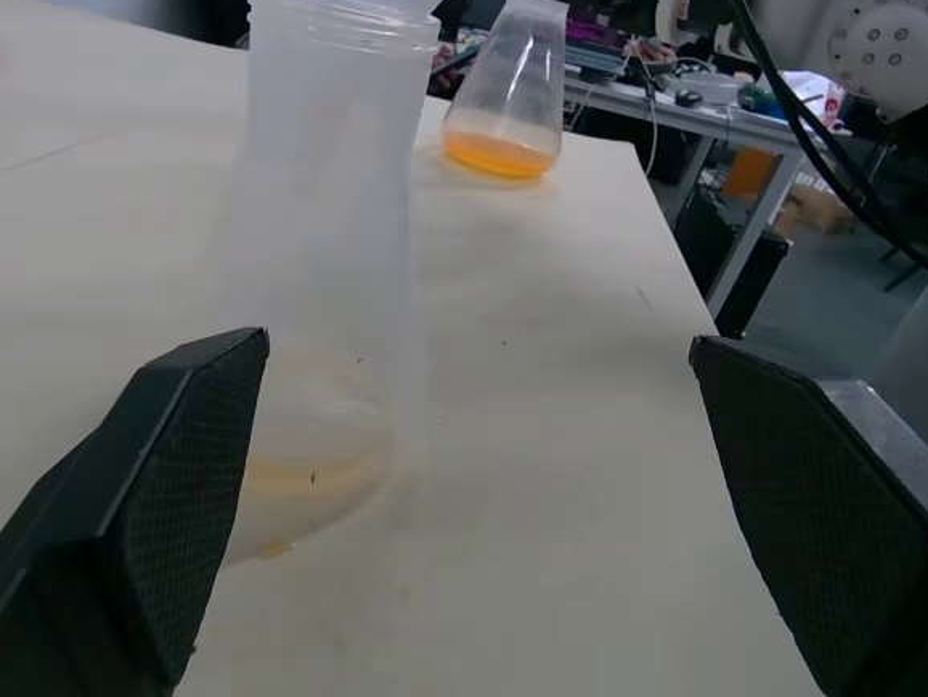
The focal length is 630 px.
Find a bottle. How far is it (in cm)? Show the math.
Pixel: (503, 122)
Edge pixels: (475, 63), (562, 104)
Span in the image = sqrt((562 - 475)^2 + (104 - 63)^2) = 96 px
Real span: about 8.0 cm
Depth = focal length * real span / span in the image = 630 * 8.0 / 96 = 52.5 cm
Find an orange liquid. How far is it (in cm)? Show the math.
Pixel: (492, 154)
Edge pixels: (443, 142), (547, 168)
Span in the image = sqrt((547 - 443)^2 + (168 - 142)^2) = 107 px
Real span: about 9.2 cm
Depth = focal length * real span / span in the image = 630 * 9.2 / 107 = 54.2 cm
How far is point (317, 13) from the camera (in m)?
0.13
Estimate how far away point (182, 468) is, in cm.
6.8
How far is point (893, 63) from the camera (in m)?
0.31
